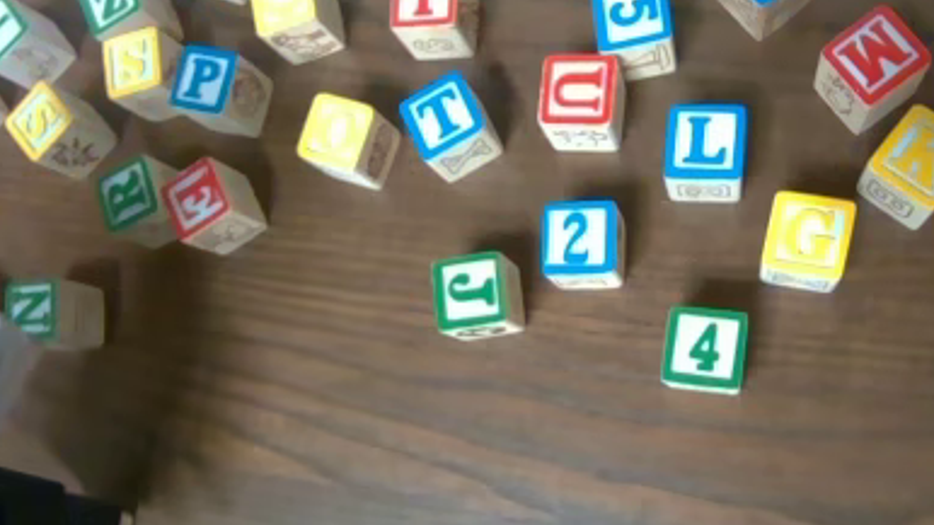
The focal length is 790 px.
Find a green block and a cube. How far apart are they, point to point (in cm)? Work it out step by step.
Green block: pixel (700, 366), depth ≈ 30.1 cm
Cube: pixel (480, 310), depth ≈ 32.2 cm
Offset in the image plane ≈ 8.9 cm
Depth offset = 32.2 − 30.1 = 2.1 cm
Total distance = √(offset in the image plane² + depth offset²) = √(8.9² + 2.1²) = 9.1 cm
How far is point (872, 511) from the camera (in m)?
0.312
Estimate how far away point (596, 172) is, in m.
0.348
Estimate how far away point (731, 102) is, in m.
0.338
